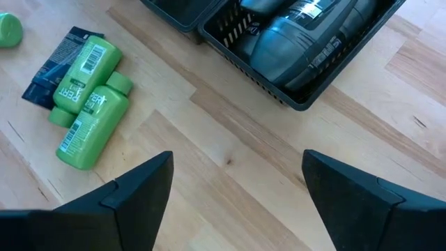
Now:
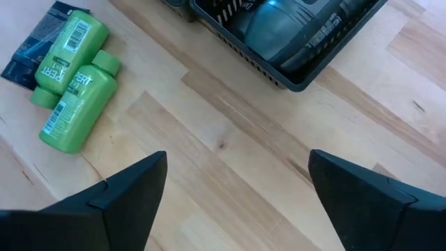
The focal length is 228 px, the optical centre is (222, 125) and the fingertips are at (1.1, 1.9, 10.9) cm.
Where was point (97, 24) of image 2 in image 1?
[112, 47]
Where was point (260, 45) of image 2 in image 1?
[264, 67]
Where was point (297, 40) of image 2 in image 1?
[300, 63]
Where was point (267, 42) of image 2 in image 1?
[271, 64]
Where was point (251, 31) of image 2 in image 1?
[256, 53]
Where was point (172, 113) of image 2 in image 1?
[181, 131]
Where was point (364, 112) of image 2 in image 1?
[367, 128]
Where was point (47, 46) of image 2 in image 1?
[65, 68]
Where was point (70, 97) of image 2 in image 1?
[85, 116]
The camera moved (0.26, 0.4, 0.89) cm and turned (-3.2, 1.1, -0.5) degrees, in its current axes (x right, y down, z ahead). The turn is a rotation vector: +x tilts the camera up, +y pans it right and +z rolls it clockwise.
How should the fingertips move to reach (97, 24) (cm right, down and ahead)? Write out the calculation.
Same point in image 1: (112, 47)
Lens distortion: small
Corrected for the turn = (112, 47) rotated by (3.2, -1.1, 0.5) degrees = (105, 31)
Shift in x = 105 - 97 = 8 px, too small to triangulate
Estimated depth ≈ 21.8 cm
Right of the camera ≈ -12.1 cm
Down from the camera ≈ -9.9 cm
Offset = (right, down, depth) - fingertips = (-12.1, -9.9, 21.8) - (1.1, 1.9, 10.9) = (-13.2, -11.8, 10.9) cm
Between the fingers? no
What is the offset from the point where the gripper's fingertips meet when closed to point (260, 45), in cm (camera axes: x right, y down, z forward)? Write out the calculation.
Same point in image 1: (264, 67)
Lens distortion: small
Corrected for the turn = (264, 67) rotated by (3.2, -1.1, 0.5) degrees = (261, 54)
Shift in y = 54 - 45 = 9 px, too small to triangulate
Estimated depth ≈ 15.9 cm
Right of the camera = (x - centre x) × depth / focal length = (260 - 222) × 15.9 / 228 = 2.7 cm
Down from the camera = (y - centre y) × depth / focal length = (45 - 125) × 15.9 / 228 = -5.6 cm
Offset = (right, down, depth) - fingertips = (2.7, -5.6, 15.9) - (1.1, 1.9, 10.9) = (1.6, -7.5, 5.0) cm
Between the fingers? no
